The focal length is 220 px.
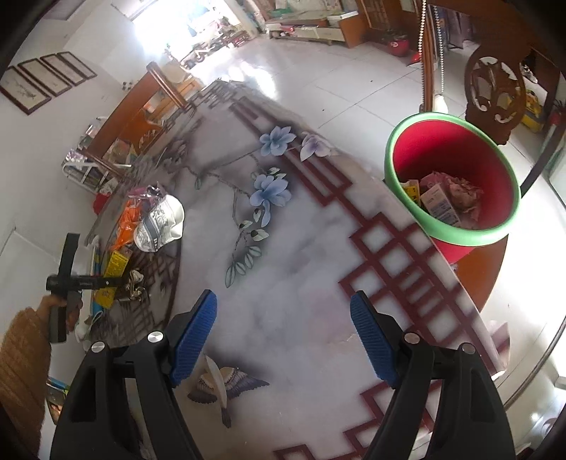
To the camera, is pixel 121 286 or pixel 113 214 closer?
pixel 121 286

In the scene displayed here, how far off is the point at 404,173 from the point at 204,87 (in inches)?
78.97

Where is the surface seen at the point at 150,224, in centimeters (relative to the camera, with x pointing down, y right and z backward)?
(-2.3, -21.3, -30.2)

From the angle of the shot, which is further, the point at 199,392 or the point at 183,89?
the point at 183,89

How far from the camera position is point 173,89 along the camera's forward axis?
0.53m

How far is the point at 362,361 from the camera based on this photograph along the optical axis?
0.16 meters

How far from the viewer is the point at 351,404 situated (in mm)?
145

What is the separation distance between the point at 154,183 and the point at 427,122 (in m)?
0.59

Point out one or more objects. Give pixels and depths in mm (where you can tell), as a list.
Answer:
- carved wooden chair [494, 87]
- wooden stool [481, 262]
- marble-look table [301, 283]: 209 mm

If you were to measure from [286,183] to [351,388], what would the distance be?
0.764ft

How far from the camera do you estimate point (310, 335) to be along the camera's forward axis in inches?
7.36

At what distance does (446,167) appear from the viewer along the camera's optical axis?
357 millimetres

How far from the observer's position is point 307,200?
0.24 metres

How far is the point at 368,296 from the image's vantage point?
6.94 inches

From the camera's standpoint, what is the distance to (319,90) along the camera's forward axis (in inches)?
57.68

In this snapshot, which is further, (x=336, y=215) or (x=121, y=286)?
(x=121, y=286)

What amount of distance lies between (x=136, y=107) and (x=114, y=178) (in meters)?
0.59

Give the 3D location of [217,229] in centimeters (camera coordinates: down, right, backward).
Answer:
(-1.2, -8.9, -28.5)
